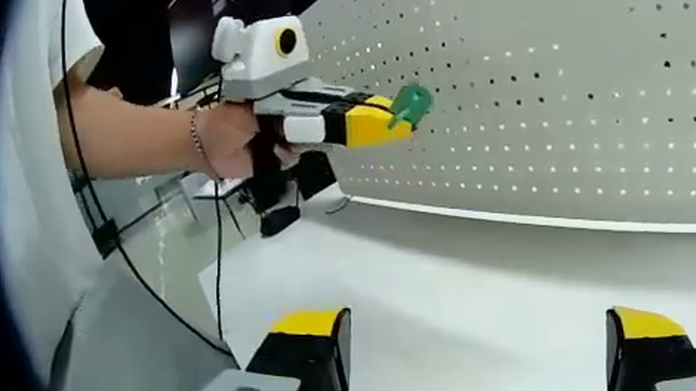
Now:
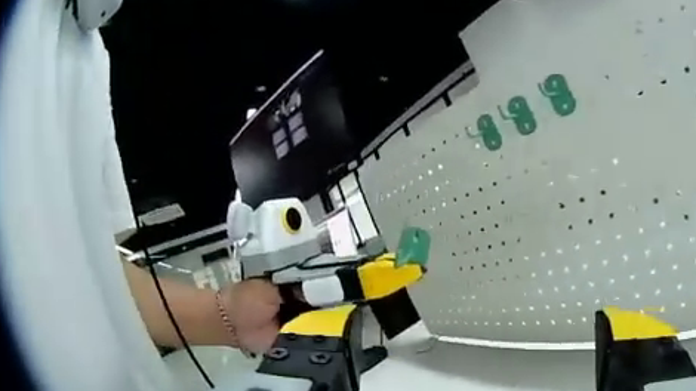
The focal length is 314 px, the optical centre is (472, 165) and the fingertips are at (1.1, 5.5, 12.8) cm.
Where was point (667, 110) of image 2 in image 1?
out of view
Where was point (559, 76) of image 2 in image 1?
out of view
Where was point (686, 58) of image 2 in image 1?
out of view
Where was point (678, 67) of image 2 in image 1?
out of view
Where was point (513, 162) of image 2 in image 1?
[445, 12]
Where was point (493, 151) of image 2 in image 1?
out of view
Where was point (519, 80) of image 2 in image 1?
out of view
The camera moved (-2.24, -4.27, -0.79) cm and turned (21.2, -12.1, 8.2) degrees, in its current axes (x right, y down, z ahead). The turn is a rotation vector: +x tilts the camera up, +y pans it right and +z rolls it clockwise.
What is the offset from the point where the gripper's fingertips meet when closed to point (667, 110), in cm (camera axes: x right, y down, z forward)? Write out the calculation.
In image 1: out of view, so can't triangulate
Depth by eye: about 24.7 cm
Right of the camera: about 17.9 cm
Down from the camera: about -5.1 cm
From the fingertips = (right, down, depth) - fingertips = (17.9, -5.1, 24.7) - (1.1, 5.5, 12.8) = (16.8, -10.6, 11.9) cm
If I closed now, would that point be between the fingertips? no
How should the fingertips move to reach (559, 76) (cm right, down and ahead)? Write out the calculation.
In image 1: out of view, so can't triangulate
Depth by eye: about 30.8 cm
Right of the camera: about 8.9 cm
Down from the camera: about -9.2 cm
From the fingertips = (right, down, depth) - fingertips = (8.9, -9.2, 30.8) - (1.1, 5.5, 12.8) = (7.8, -14.7, 18.0) cm
If I closed now, would that point be between the fingertips? no
